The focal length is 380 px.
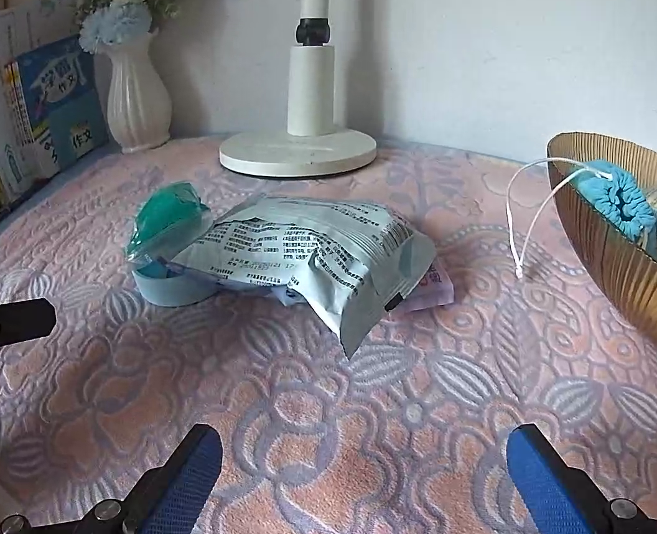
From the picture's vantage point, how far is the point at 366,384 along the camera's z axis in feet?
0.533

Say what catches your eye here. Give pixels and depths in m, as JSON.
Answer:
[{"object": "crinkled grey-blue packet", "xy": [308, 249], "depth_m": 0.165}, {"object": "ribbed gold bowl", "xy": [638, 287], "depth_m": 0.132}, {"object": "blue scrunchie", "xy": [616, 196], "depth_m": 0.137}, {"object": "patterned pink towel", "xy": [358, 505], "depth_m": 0.119}]

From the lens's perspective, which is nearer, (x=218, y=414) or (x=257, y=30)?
(x=218, y=414)

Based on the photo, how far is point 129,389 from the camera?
0.163 metres

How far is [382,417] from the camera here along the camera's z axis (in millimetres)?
148

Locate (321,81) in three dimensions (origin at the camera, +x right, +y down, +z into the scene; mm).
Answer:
(-10, -192, 362)

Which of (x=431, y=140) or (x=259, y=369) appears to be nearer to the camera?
(x=259, y=369)

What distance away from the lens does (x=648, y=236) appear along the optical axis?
133 millimetres

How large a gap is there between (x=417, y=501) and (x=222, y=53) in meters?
0.516

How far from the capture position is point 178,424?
0.484 feet

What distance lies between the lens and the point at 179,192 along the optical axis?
0.691 ft

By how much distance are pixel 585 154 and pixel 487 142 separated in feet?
0.546

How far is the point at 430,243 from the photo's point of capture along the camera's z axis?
20.2cm

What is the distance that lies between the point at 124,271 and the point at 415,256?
0.190 metres

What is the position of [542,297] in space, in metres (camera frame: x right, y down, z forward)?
(0.126, 0.015, 0.202)

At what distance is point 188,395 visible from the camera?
0.525 feet

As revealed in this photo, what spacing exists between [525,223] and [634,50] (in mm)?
283

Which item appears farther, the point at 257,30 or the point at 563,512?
the point at 257,30
